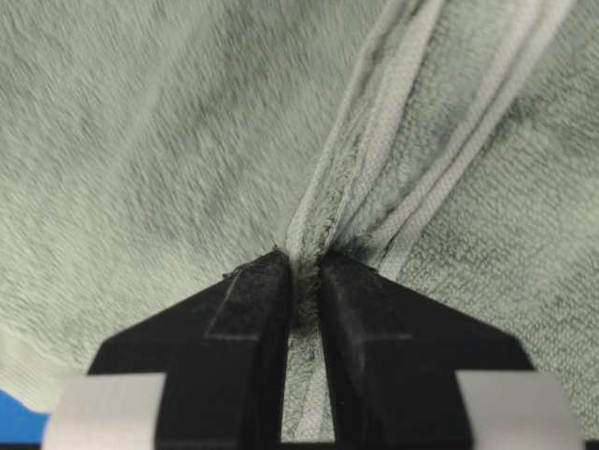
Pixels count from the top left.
<question>Tell me how far into the scene the spot at (256, 331) sits, measured from the camera. Give it in millimetres. Answer in JSON.</question>
<answer>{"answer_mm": 89}</answer>
<question>Which is at a greater distance from the camera, the spot at (223, 426) or the spot at (386, 319)? Answer in JSON.</question>
<answer>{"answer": "spot at (386, 319)"}</answer>
<question>From where this photo was taken, how far away is the spot at (400, 384), in millimetres? Answer in JSON.</question>
<answer>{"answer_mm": 79}</answer>
